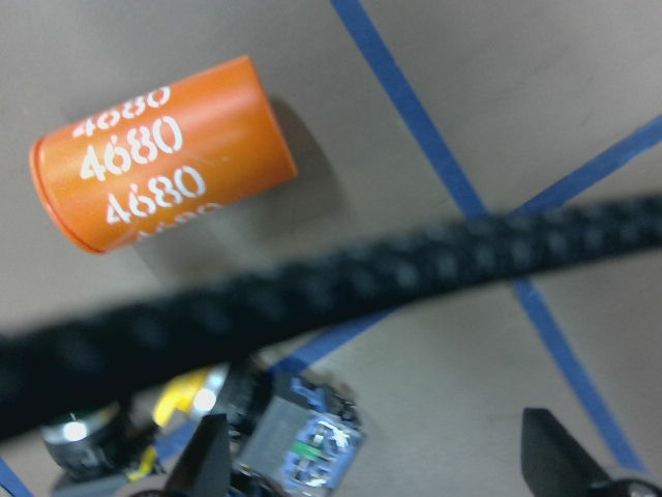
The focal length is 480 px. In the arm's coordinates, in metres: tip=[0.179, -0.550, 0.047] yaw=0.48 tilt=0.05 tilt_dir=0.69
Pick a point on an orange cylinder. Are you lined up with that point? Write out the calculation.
Orange cylinder: at (193, 145)
Spot straight below the gripper: (356, 365)
Gap right in the image ≈ -0.056 m
Gap up in the image ≈ 0.092 m
Image right, in the arm's axes = (cos(yaw), sin(yaw)) = (cos(0.48), sin(0.48)) = (0.887, 0.462)
Image up, in the arm's axes = (-sin(yaw), cos(yaw)) = (-0.462, 0.887)
Move = gap right · image right + gap up · image up = -0.056 · (0.887, 0.462) + 0.092 · (-0.462, 0.887) = (-0.092, 0.056) m
Goal = tip + move = (0.179, -0.550) + (-0.092, 0.056) = (0.087, -0.494) m
Length of the move = √((-0.092)² + 0.056²) = 0.108 m
Lined up (within 0.02 m)? 0.108 ≥ 0.02, so no
